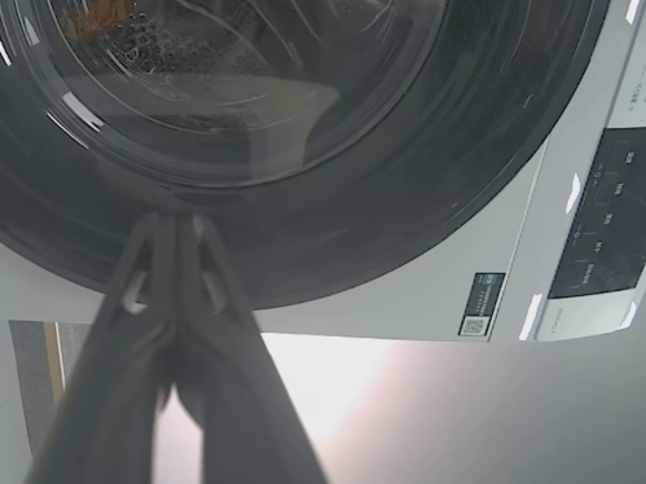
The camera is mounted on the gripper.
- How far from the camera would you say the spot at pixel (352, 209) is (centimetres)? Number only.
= 47
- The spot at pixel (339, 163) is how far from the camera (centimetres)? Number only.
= 47
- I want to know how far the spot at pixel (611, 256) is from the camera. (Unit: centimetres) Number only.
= 53
